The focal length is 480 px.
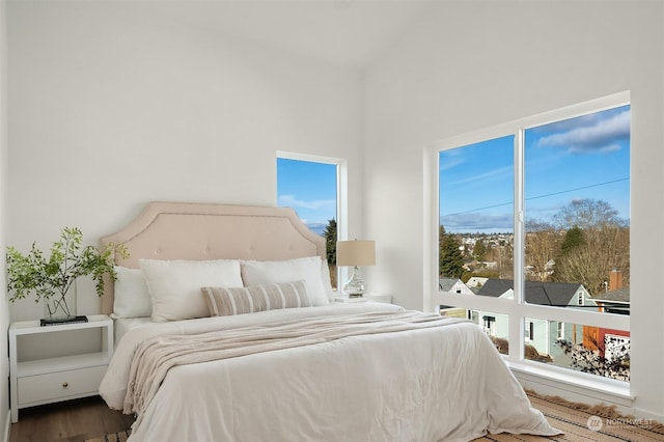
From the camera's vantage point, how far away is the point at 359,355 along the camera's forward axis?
2.26 meters

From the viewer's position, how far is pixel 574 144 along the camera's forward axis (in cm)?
331

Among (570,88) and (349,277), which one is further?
(349,277)

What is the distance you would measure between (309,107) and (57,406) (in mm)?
3187

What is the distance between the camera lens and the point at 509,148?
147 inches

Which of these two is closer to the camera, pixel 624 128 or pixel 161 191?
pixel 624 128

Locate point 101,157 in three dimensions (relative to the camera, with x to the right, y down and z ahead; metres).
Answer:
(-1.73, -0.48, 3.60)

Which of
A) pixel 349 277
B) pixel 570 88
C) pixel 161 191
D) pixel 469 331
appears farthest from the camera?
pixel 349 277

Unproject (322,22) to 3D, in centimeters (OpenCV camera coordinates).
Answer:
(-9, -176, 423)

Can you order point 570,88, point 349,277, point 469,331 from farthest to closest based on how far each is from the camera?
point 349,277, point 570,88, point 469,331

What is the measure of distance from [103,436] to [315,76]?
350 cm

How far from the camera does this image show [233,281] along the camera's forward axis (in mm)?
3426

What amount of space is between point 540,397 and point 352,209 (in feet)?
8.05

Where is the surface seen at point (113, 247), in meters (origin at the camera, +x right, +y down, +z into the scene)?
(-1.59, 0.19, 3.49)

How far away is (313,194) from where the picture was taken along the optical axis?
4.82 m

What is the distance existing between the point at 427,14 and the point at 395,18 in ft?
0.94

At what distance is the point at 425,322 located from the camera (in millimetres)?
2768

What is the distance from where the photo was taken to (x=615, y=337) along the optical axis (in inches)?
119

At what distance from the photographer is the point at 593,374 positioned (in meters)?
3.15

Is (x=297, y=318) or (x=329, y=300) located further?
(x=329, y=300)

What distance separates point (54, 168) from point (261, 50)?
80.1 inches

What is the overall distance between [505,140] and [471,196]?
1.82 feet

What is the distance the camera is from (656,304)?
2.73 meters
